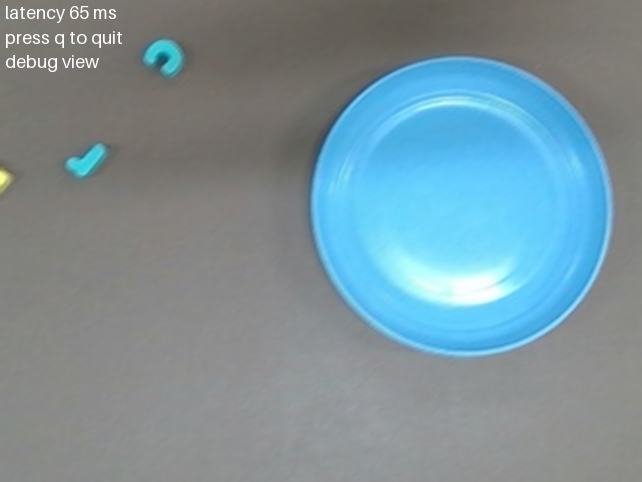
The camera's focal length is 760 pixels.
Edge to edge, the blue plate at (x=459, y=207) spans 19.8 cm.
